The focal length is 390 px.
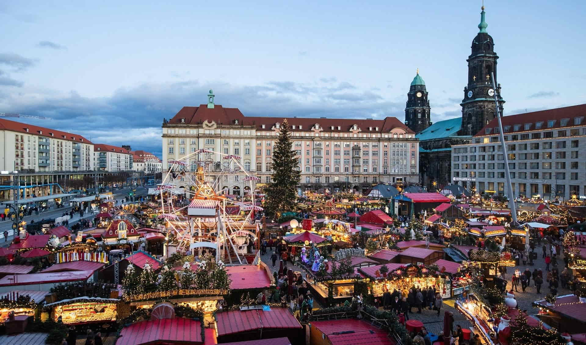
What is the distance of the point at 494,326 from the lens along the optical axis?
425 inches

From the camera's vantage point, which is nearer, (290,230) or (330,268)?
(330,268)

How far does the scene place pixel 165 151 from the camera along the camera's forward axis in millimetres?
79438

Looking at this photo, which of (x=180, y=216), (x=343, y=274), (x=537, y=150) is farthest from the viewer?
(x=537, y=150)

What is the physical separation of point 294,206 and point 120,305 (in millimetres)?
31402

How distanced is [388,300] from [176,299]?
851 centimetres

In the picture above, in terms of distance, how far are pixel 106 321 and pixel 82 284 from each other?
4.88 ft

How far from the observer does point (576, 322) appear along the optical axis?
35.8 ft

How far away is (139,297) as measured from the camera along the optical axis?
38.3ft

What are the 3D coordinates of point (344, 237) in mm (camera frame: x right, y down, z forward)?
(3831, 4780, 28781)

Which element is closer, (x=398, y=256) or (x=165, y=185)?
(x=398, y=256)

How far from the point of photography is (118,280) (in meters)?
15.0

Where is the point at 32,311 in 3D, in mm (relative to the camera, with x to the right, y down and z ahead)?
(-7544, 4021, 11242)

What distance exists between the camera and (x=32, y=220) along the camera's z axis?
37.5 meters

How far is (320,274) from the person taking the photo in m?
15.9

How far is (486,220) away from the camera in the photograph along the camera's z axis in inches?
1422

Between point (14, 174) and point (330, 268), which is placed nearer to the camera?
point (330, 268)

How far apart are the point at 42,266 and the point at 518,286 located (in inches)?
926

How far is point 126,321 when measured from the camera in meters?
10.3

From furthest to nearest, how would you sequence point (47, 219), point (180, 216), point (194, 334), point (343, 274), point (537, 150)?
1. point (537, 150)
2. point (47, 219)
3. point (180, 216)
4. point (343, 274)
5. point (194, 334)

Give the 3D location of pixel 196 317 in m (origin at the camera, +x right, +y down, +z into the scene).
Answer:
(-2.70, 4.04, 10.88)

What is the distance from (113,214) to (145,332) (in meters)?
29.6

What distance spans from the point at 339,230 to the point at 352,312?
18681mm
